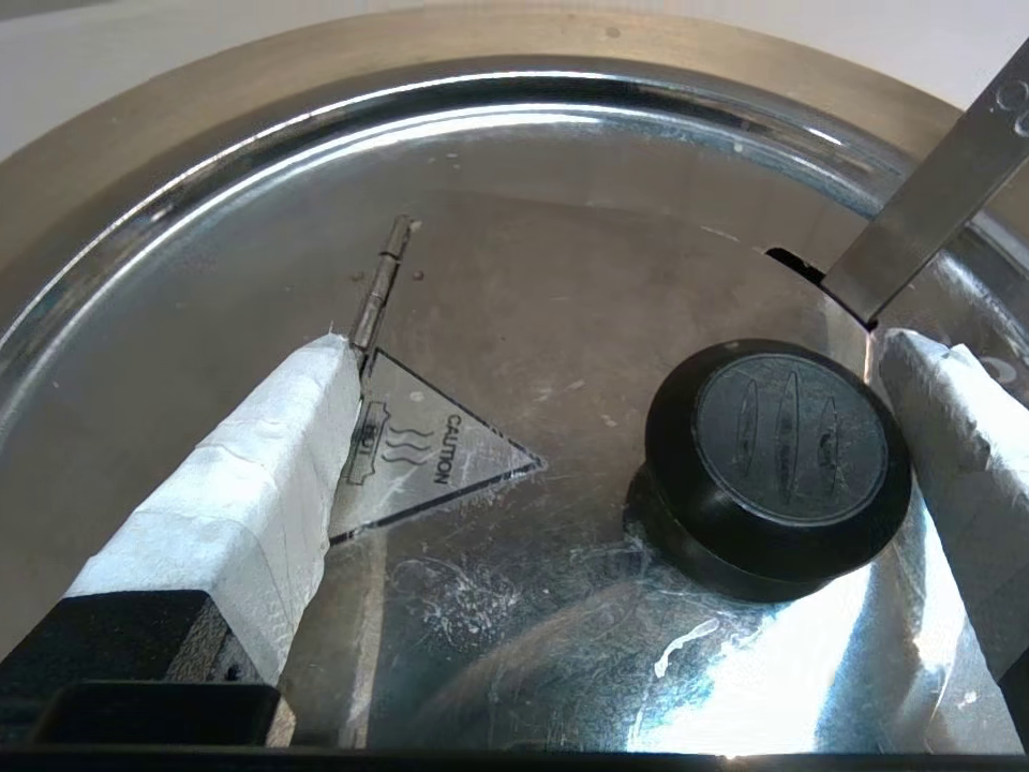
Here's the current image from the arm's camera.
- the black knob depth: 11.3 cm.
